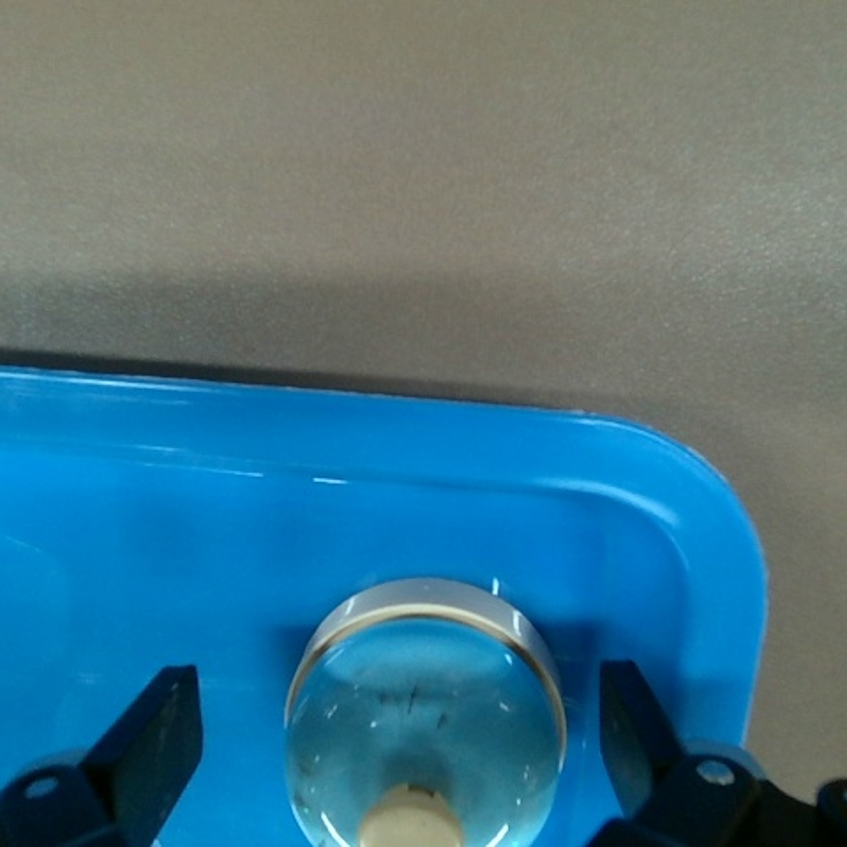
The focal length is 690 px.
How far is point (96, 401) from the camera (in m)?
0.125
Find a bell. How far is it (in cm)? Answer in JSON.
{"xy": [422, 715], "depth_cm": 12.8}
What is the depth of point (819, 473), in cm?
15.1
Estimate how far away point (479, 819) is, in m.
0.129
